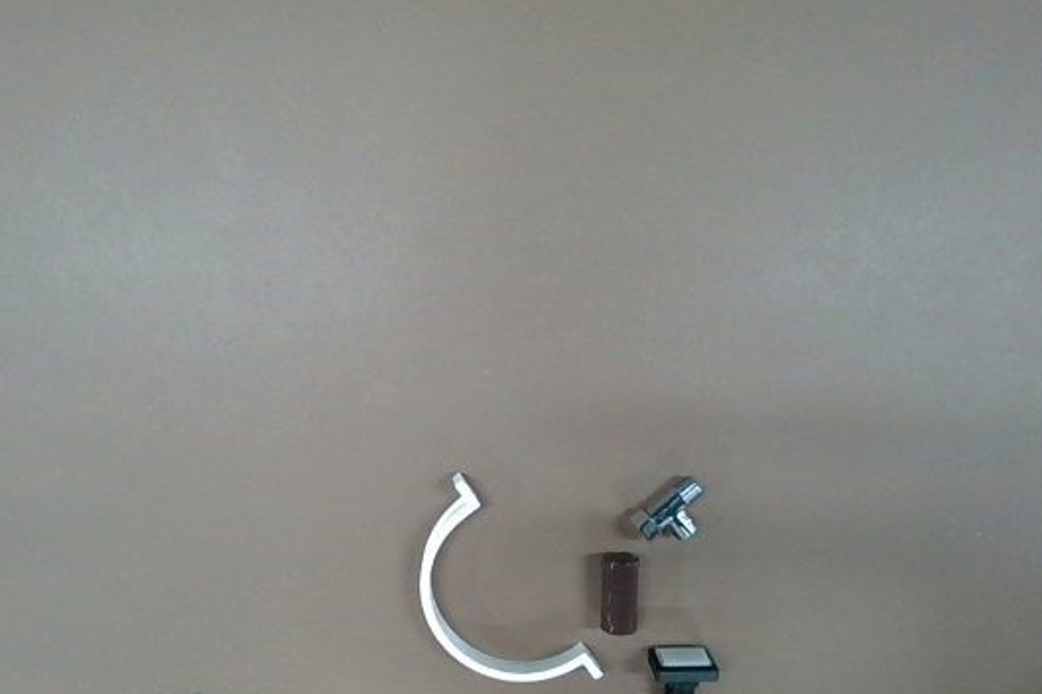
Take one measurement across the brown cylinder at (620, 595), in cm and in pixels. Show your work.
True size: about 6.5 cm
Edge pixels: (620, 553), (620, 633)
Size in pixels = 633 - 553 = 80 px
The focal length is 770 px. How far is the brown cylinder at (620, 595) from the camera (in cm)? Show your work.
Distance = focal length * true size / size in pixels = 770 * 6.5 / 80 = 62.6 cm
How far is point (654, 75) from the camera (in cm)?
56.0
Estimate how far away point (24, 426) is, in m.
0.590
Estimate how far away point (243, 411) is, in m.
0.593
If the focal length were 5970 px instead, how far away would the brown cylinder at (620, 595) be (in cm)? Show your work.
Distance = focal length * true size / size in pixels = 5970 * 6.5 / 80 = 485.1 cm
